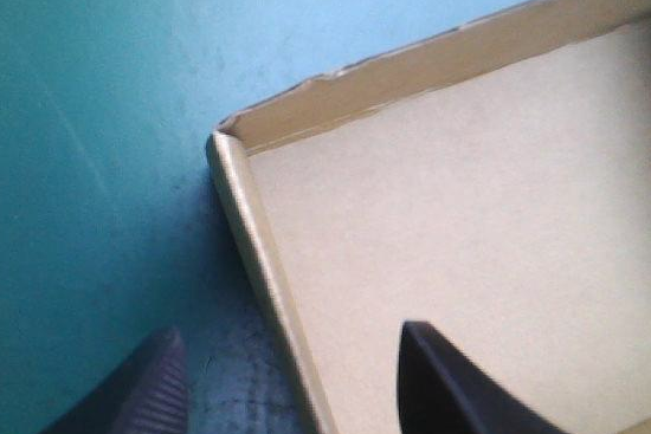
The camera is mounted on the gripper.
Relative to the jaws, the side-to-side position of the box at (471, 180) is 8 cm right.
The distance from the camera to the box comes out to 25 cm.
